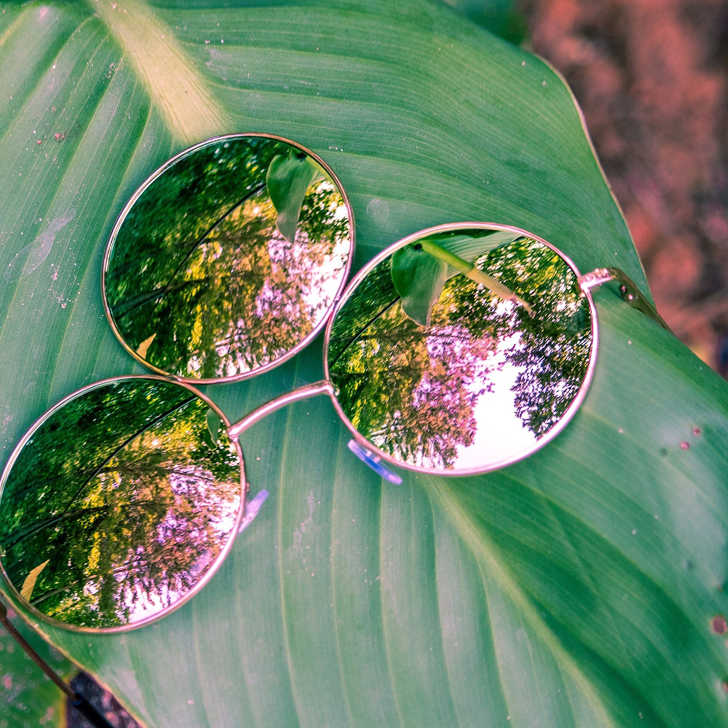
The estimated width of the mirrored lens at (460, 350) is 5.4 cm.
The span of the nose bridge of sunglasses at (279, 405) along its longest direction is 2.2 cm.
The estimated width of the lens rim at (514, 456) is 5.2 cm.
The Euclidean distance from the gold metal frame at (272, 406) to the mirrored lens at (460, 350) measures 4.0 cm.
